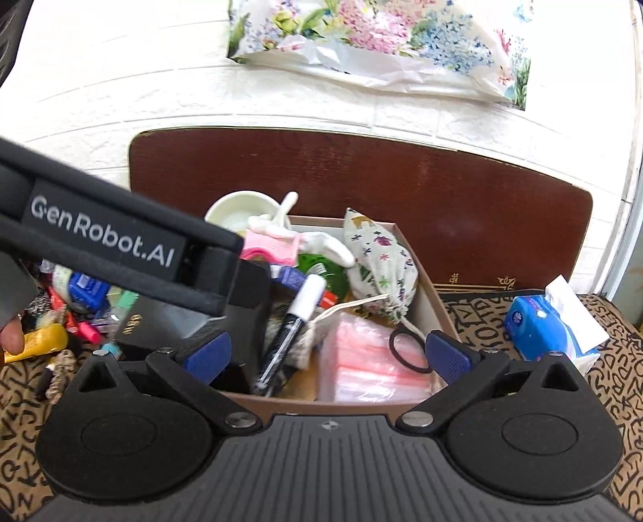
Prompt: Who's farther from the camera here, the patterned cloth pouch at (378,265) or the marker at (293,321)?
Response: It would be the patterned cloth pouch.

Prompt: What distance is the shallow cardboard box at (436,299) from the camera at? Report lengths in millimetres.
Response: It's roughly 277mm from the lens.

Prompt: the pink packet at (374,361) vs the spot at pixel (361,245), which is further away
Response: My answer is the spot at pixel (361,245).

Prompt: From this vantage point, how far off is the blue tissue pack at (551,325)? Report lengths in millimetres.
Response: I'd say 310mm.

Prompt: From this vantage point, how far off is the spot at pixel (342,104)? Report lengths in millimetres.
Response: Roughly 385mm.

